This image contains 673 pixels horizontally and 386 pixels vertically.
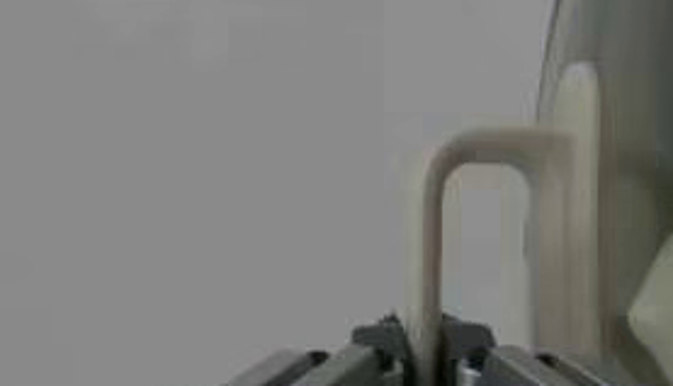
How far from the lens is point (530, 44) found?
515 millimetres

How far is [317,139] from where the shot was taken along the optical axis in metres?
0.516

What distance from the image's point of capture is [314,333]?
0.512 meters

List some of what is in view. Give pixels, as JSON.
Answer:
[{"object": "glass", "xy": [594, 144]}]

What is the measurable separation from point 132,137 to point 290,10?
0.130 m

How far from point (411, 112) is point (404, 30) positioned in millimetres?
55

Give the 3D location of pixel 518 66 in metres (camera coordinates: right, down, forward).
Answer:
(0.120, -0.083, 0.515)

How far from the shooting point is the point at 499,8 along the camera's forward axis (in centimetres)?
51.6

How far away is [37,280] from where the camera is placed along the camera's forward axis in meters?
0.512

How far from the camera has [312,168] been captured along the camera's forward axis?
515mm

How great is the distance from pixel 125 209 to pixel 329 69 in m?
0.157

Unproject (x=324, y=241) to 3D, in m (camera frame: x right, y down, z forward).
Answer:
(-0.007, 0.030, 0.513)

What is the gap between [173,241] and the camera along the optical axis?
51.3 cm

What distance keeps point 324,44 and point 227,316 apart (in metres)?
0.183

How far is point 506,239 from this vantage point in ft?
1.686
